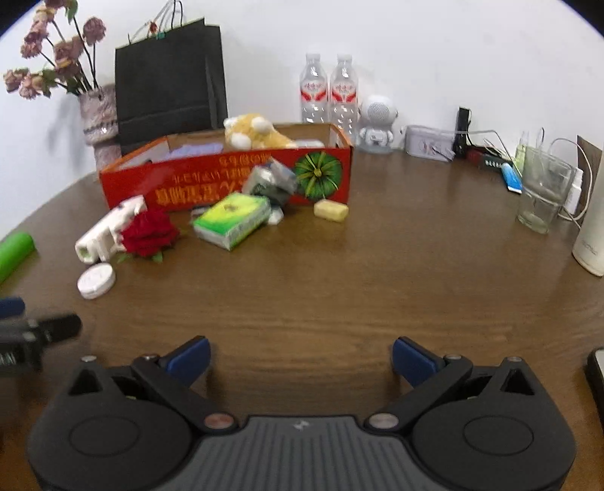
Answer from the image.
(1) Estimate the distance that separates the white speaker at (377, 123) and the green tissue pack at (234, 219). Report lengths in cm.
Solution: 44.5
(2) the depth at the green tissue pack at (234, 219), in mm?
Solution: 257
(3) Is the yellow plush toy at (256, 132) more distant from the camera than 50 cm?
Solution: no
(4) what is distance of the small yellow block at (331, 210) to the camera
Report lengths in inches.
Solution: 11.5
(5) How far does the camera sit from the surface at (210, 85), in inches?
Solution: 18.5
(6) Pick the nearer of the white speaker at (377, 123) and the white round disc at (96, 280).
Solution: white round disc
